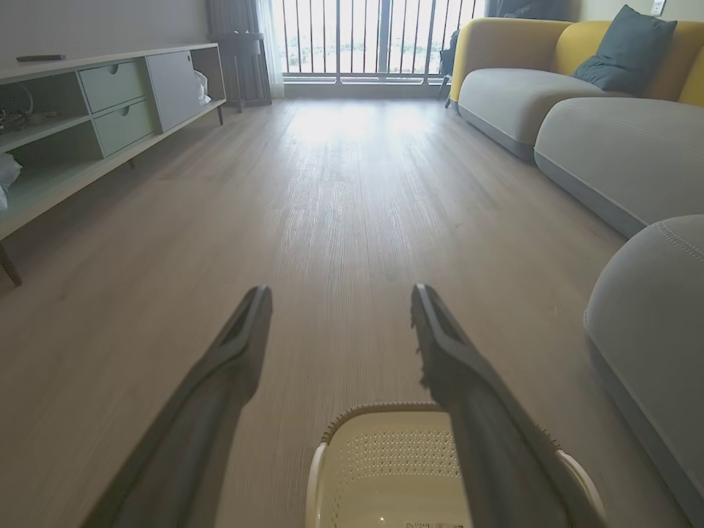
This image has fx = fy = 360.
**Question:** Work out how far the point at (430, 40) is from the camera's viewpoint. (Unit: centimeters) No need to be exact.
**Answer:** 320 centimeters

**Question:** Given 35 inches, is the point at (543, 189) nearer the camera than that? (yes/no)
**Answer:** no

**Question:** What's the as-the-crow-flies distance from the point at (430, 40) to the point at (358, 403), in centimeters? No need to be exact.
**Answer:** 349 centimeters

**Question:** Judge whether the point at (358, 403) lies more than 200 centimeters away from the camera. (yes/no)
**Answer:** no

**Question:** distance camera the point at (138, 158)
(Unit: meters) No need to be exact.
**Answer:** 1.85 meters

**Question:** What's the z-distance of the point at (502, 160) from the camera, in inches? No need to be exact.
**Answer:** 72 inches

